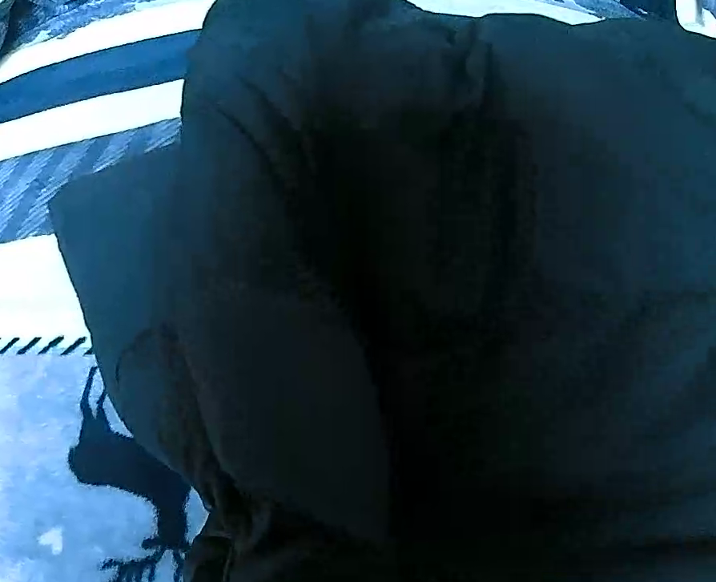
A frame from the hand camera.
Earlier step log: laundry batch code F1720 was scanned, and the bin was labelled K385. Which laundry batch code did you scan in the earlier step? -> The laundry batch code scanned earlier was F1720.
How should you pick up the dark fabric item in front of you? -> Pinch a fold and lift gently
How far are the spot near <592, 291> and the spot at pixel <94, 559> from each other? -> Roughly 18.9 cm
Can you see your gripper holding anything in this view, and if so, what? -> No gripper or grasp is visible
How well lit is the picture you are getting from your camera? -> The middle is very dark with little detail, while the pale areas at the edges are bright and the whole image has a blue tint.
